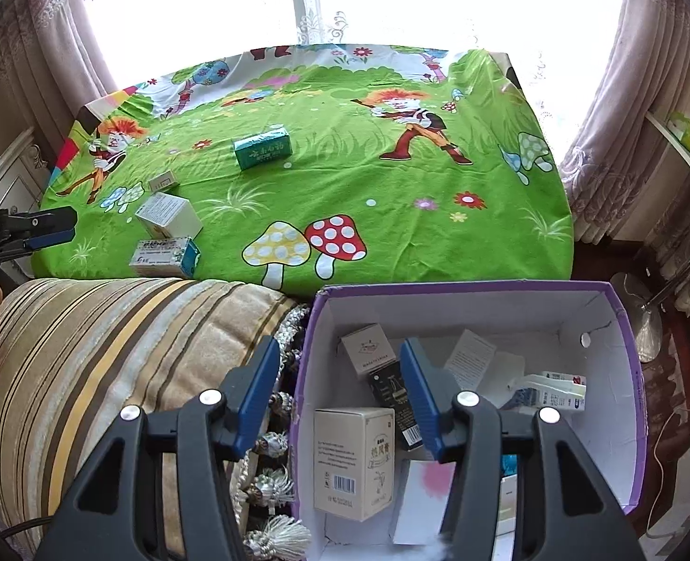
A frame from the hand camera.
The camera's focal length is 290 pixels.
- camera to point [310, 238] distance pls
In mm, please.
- 265mm
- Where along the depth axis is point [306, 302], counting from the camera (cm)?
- 24.4cm
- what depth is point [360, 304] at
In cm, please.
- 24.7cm
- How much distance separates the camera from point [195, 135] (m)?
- 0.410m
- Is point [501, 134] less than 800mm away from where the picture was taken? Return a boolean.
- True
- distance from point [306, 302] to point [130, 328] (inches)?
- 5.7in
